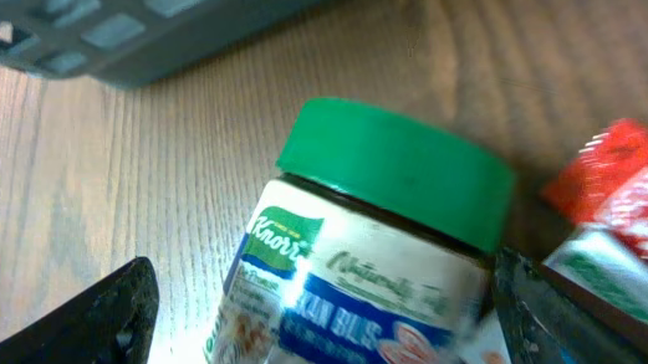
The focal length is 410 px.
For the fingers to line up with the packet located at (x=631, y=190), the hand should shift 0.09 m right.
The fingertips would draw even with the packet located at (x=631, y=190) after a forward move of 0.03 m.
